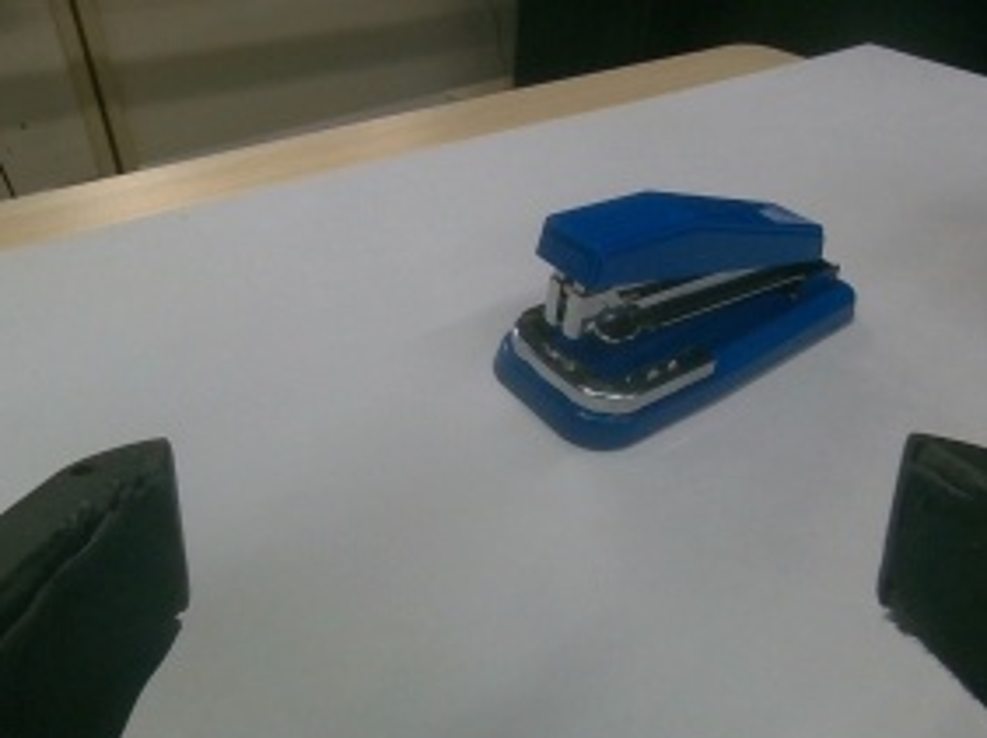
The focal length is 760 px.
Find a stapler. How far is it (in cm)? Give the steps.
Pixel: (694, 288)
Edges: (498, 375), (808, 221)
Size in pixels = sqrt((808 - 498)**2 + (375 - 221)**2) = 346 px
True size ~ 11.6 cm
Distance from the camera = focal length * true size / size in pixels = 760 * 11.6 / 346 = 25.5 cm
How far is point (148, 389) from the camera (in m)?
0.24
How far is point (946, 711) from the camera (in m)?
0.17
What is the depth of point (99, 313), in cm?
27.1
